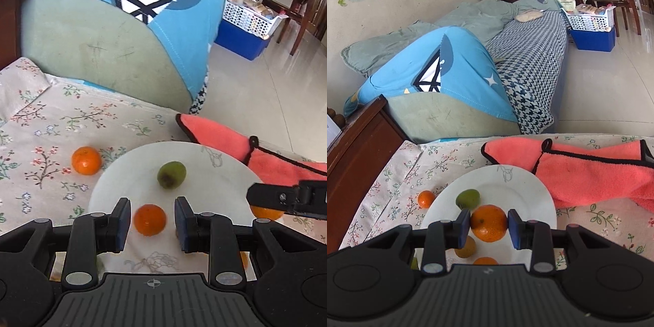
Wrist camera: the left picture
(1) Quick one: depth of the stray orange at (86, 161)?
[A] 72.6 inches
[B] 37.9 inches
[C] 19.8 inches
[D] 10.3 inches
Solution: [D] 10.3 inches
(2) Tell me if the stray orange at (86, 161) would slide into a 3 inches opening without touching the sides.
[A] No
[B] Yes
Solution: [B] Yes
